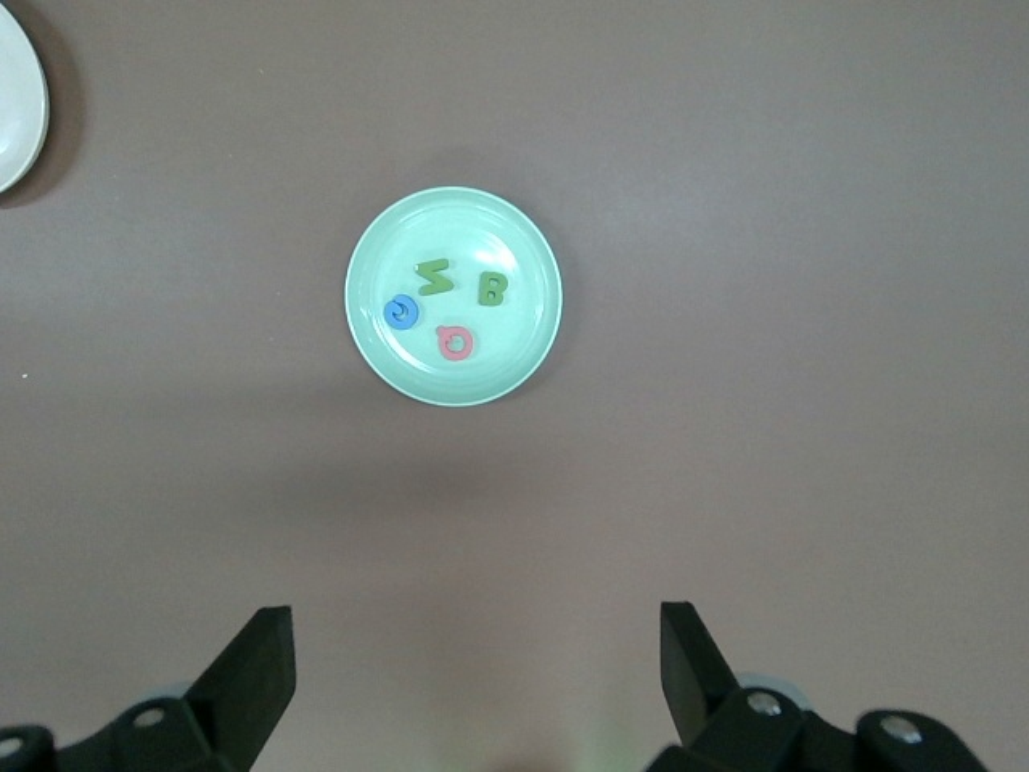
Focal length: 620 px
<question>With the gripper opened to 8 cm, will the mint green plate fit between the fingers? True or false?</question>
<answer>false</answer>
<question>So how far away from us is the mint green plate in this picture?</question>
<answer>~58.6 cm</answer>
